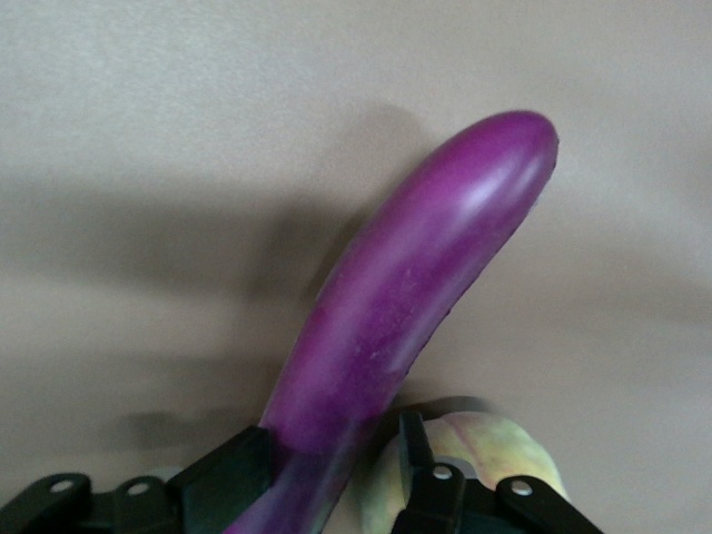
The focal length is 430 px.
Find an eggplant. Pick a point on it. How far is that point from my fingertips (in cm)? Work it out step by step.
Where the fingertips would meet: pixel (332, 434), depth ≈ 16.4 cm
Eggplant: pixel (428, 241), depth ≈ 11.9 cm
Forward = object depth - fingertip depth = 11.9 - 16.4 = -4.5 cm
Right of the fingertips ≈ 2.9 cm
Down from the fingertips ≈ -7.0 cm
Straight-line distance = √(forward² + right² + down²) = √((-4.5)² + 2.9² + (-7.0)²) = 8.8 cm
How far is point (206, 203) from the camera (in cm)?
14.2
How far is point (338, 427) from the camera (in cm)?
13.1
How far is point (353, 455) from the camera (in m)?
0.14
